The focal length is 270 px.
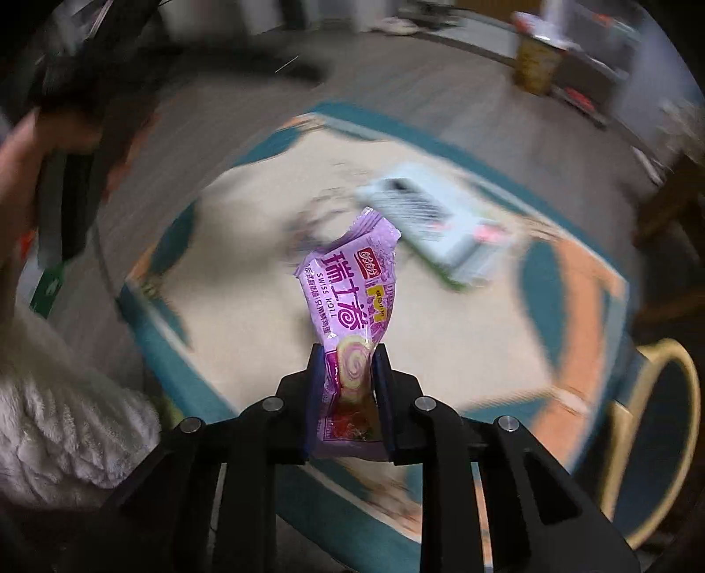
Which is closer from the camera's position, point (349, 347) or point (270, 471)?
point (270, 471)

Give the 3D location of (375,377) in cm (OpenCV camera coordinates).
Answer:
(1.0, 3.5, 10.2)

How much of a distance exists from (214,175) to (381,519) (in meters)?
0.81

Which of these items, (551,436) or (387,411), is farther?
(551,436)

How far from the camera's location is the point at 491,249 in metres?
0.21

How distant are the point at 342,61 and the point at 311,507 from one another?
56.00 inches

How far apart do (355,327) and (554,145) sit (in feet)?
3.18

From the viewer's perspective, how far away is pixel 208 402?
0.20m

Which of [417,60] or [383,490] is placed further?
[417,60]

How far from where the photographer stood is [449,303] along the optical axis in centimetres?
21.8

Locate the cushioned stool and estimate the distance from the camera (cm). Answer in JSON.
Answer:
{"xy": [247, 211], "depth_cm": 27.2}

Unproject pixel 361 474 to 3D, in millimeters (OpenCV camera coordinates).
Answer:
(9, 140, 169)

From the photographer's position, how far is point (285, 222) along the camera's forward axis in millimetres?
263

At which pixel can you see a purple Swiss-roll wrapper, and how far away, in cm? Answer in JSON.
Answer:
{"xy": [352, 299], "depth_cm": 12.5}

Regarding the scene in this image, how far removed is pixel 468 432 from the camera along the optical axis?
0.07 m

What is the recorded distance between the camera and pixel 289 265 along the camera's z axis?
244 millimetres

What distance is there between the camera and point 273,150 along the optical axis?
1.018ft

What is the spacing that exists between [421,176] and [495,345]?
0.565 ft

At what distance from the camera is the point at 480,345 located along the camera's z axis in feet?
0.66
